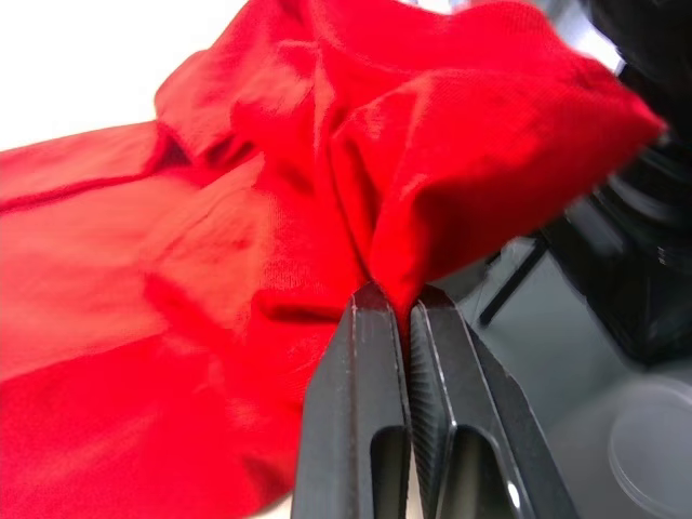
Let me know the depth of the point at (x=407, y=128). Somewhere near 7.7 cm.
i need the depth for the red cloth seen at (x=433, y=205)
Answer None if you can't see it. The camera is 7.4 cm from the red cloth seen at (x=433, y=205).
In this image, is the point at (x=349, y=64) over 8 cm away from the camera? yes
